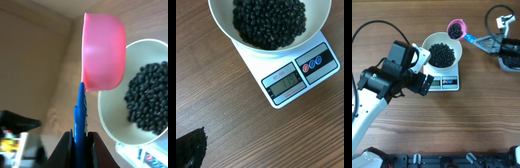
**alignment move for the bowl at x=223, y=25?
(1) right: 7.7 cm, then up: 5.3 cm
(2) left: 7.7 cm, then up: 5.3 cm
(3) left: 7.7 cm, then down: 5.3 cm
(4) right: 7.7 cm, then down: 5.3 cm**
(2) left: 7.7 cm, then up: 5.3 cm

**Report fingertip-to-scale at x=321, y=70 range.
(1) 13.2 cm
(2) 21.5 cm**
(2) 21.5 cm

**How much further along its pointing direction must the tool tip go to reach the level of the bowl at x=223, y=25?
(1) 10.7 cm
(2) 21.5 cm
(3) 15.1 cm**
(3) 15.1 cm

